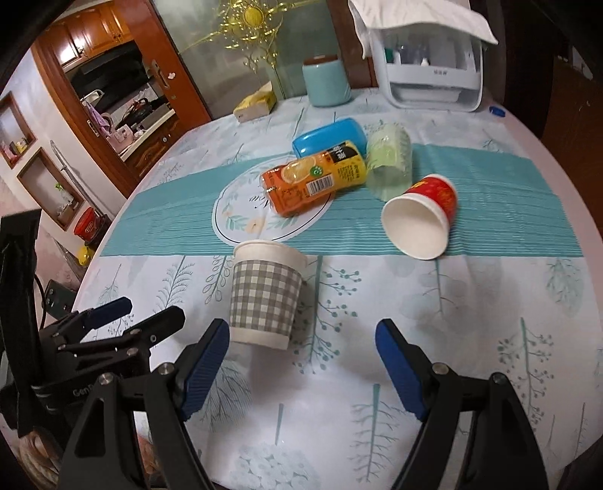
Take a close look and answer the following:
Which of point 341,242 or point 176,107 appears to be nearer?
point 341,242

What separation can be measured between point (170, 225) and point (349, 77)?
66.7 centimetres

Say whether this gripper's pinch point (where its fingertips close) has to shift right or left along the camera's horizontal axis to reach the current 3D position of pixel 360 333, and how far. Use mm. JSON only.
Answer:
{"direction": "right", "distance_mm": 52}

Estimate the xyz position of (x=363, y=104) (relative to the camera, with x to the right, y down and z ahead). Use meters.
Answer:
(0.148, -0.375, 0.455)

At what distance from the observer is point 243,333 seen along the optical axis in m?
0.168

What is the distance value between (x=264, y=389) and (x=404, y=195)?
0.221 meters

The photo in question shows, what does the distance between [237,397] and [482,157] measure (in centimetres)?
48.3

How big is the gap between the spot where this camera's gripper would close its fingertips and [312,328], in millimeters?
88

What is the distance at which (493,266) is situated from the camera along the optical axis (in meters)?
0.186

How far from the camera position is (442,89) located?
1.108 feet

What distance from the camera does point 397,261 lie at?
22.5 cm

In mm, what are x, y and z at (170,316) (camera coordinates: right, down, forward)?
(-93, 40, 139)

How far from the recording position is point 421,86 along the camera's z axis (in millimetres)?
346

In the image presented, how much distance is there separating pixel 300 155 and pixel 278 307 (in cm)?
22.2

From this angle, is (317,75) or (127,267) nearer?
(127,267)

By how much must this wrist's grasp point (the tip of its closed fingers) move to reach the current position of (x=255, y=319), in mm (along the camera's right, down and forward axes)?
(-37, 10, 42)

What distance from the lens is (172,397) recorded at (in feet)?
0.203

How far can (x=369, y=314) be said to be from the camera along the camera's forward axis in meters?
0.204

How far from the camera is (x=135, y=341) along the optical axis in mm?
102

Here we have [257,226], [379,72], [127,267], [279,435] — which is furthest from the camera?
[379,72]

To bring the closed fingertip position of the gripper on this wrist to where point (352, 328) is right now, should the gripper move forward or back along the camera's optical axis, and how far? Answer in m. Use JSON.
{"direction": "forward", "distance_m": 0.072}

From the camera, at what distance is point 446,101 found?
365 millimetres

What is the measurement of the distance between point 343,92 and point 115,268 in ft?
2.179

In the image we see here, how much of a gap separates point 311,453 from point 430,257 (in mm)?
214

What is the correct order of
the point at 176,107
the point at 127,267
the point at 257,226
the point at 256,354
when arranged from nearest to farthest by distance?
the point at 256,354, the point at 257,226, the point at 127,267, the point at 176,107

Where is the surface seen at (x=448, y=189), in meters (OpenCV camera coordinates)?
(0.149, -0.071, 0.193)

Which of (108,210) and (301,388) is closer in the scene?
(301,388)
